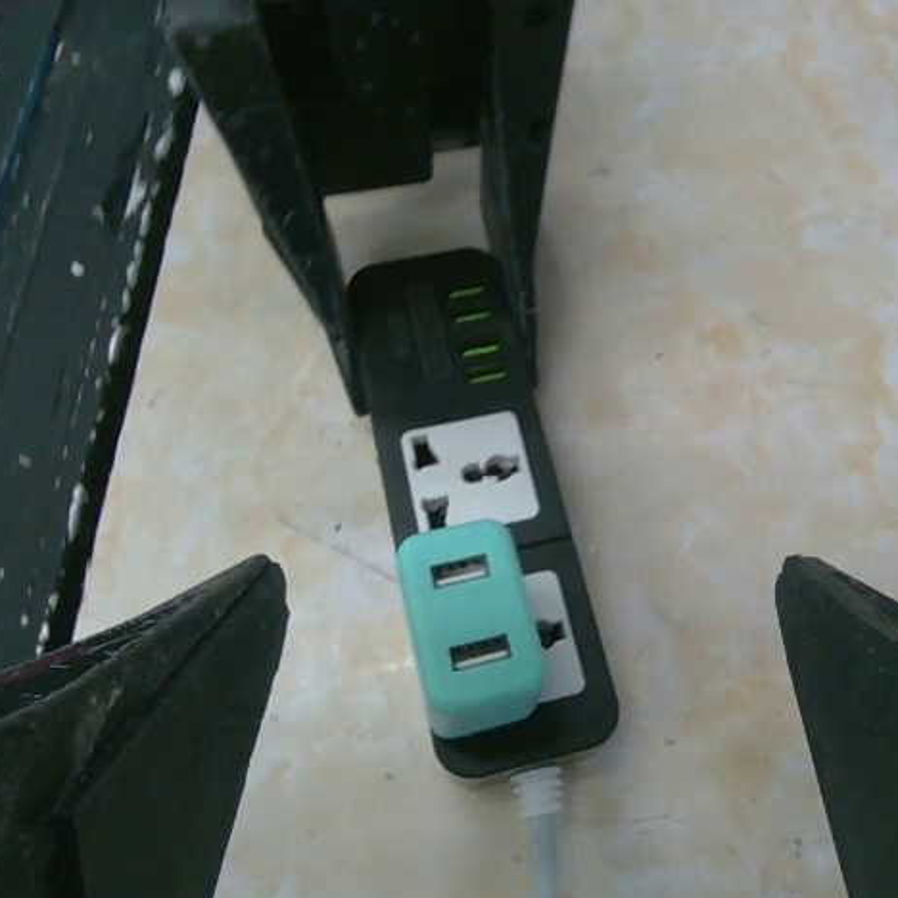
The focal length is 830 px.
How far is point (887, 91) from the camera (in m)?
0.320
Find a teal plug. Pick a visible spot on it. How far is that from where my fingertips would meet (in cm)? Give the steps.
Where the fingertips would meet: pixel (535, 581), depth ≈ 14.9 cm
Teal plug: pixel (474, 638), depth ≈ 17.2 cm
Forward = object depth - fingertip depth = 17.2 - 14.9 = 2.3 cm
Right of the fingertips ≈ -1.3 cm
Down from the fingertips ≈ 1.5 cm
Total distance = sqrt(forward^2 + right^2 + down^2) = sqrt(2.3^2 + (-1.3)^2 + 1.5^2) = 3.0 cm
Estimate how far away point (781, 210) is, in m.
0.302
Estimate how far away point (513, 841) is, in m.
0.230
